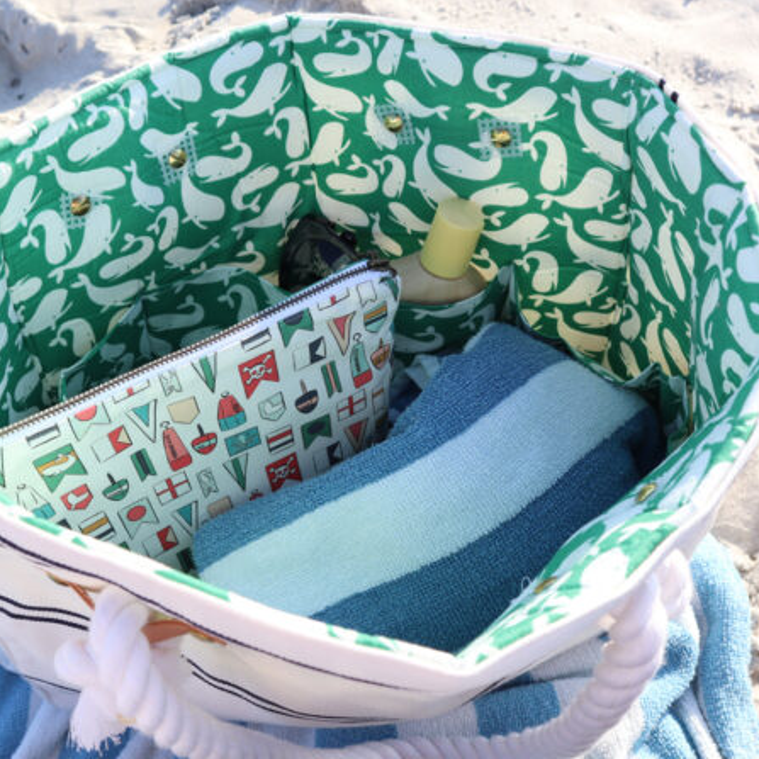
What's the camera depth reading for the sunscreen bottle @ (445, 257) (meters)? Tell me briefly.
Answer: Roughly 0.790 m from the viewpoint.
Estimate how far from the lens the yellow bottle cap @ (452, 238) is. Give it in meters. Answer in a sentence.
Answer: It's 0.777 m away.
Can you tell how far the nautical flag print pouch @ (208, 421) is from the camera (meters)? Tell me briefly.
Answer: Estimated at 0.722 m.
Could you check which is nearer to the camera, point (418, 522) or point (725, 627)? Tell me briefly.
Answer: Should be point (418, 522).
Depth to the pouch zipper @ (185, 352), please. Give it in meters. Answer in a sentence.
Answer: The camera is 0.698 m from the pouch zipper @ (185, 352).
